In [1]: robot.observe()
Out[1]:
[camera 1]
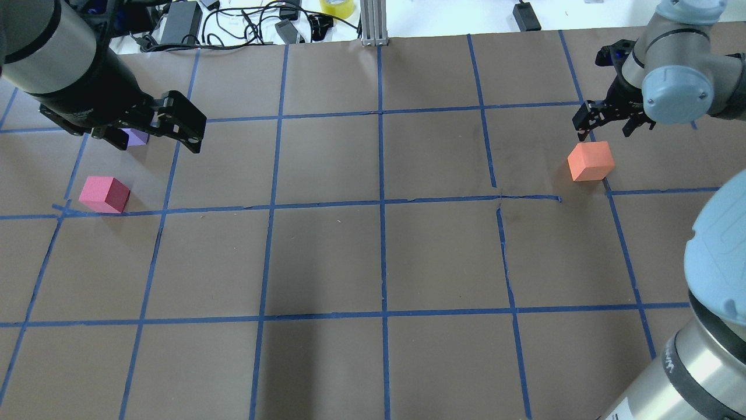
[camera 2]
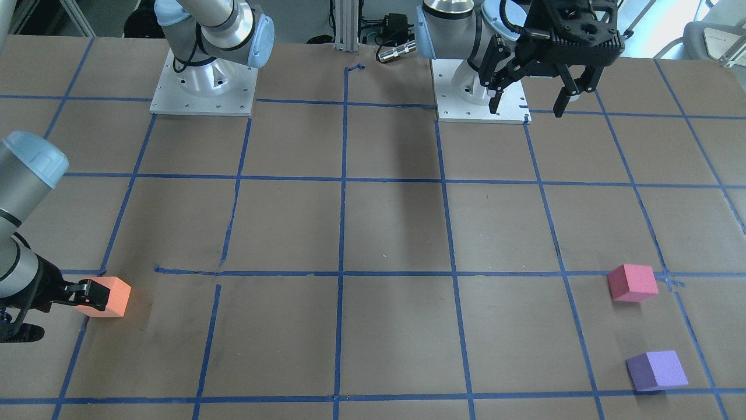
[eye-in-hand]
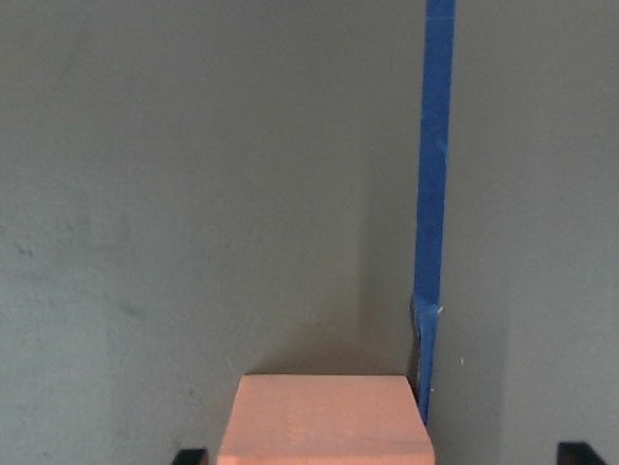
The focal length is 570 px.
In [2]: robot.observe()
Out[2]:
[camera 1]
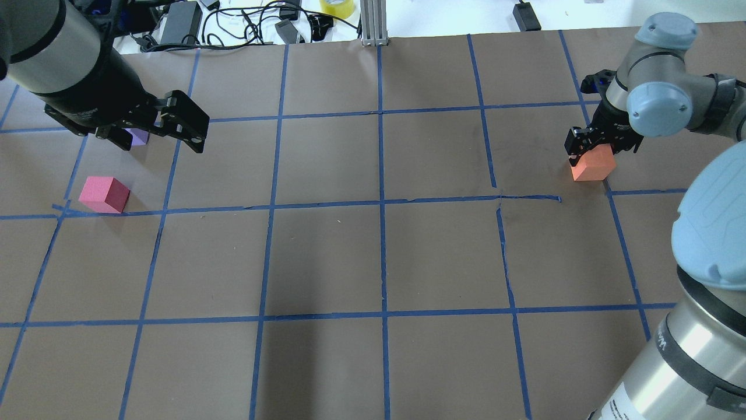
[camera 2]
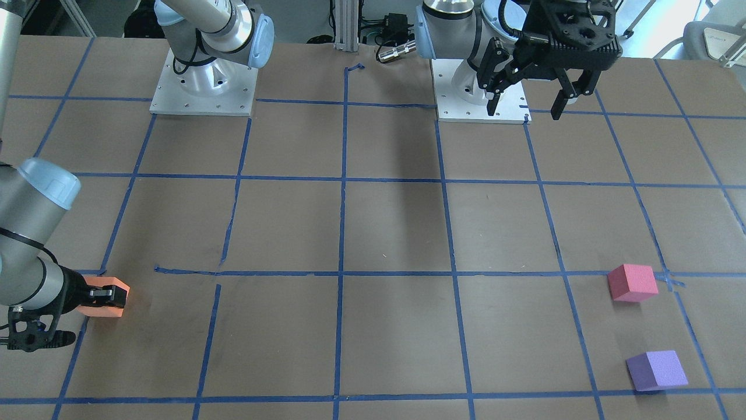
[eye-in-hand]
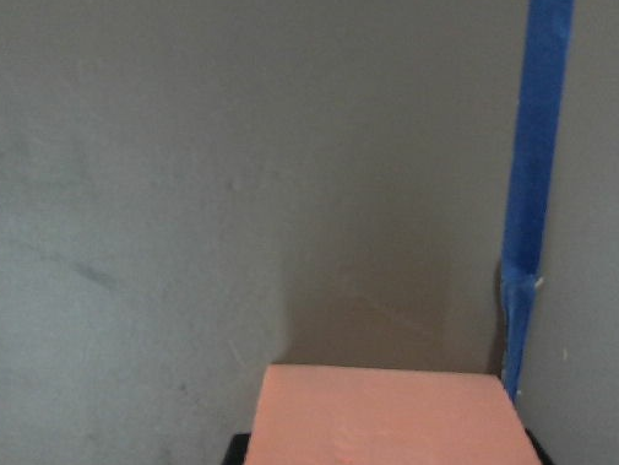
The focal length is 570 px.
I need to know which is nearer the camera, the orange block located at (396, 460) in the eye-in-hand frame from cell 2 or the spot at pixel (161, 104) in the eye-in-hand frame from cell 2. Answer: The orange block located at (396, 460) in the eye-in-hand frame from cell 2
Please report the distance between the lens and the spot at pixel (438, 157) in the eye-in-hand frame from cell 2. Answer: 136 mm
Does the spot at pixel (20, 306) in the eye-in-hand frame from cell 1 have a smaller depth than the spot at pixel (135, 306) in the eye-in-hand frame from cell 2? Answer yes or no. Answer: No
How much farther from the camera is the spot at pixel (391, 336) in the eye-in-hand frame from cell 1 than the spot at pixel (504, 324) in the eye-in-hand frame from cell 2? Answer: 63 mm
